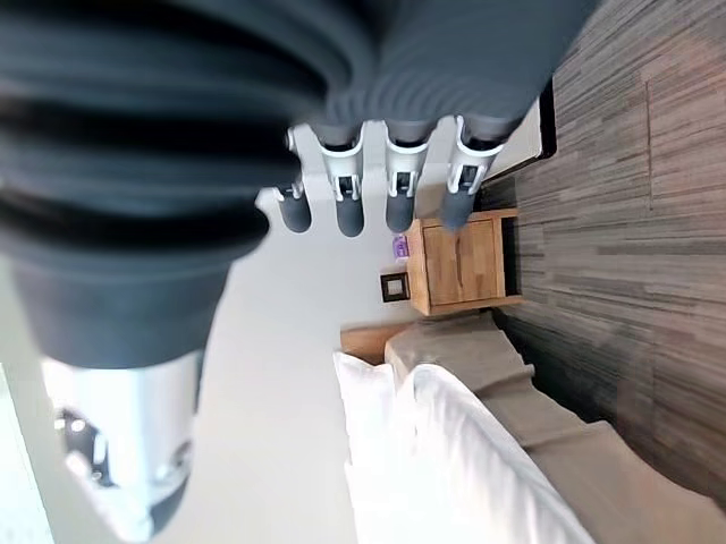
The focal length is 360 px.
Estimate how far from the lens the point at column 397, row 163 is. (Unit: millimetres) Tell me briefly.

Looks like 142 mm.

Give the depth of the point at column 520, row 102 relative to the camera. (Unit: millimetres) Tell me briefly.

89 mm from the camera.

Q: distance between the point at column 570, row 466 and the point at column 520, row 102, in millimetres? Tell me briefly.

About 706 mm, straight-line.

depth of the point at column 79, row 456
(Unit: millimetres) Tell me briefly.

Close to 101 mm.

what depth is the point at column 151, row 408 at
(Unit: millimetres) Tell me briefly.

Around 94 mm.

Is the point at column 433, row 297 farther from the camera than the point at column 235, row 466, or is it the other way around? Answer in a sentence.

The point at column 235, row 466 is the farther one.

Compute the depth of the point at column 570, row 466 in camera coordinates. (Unit: millimetres) Tell me briefly.

Looks like 606 mm.

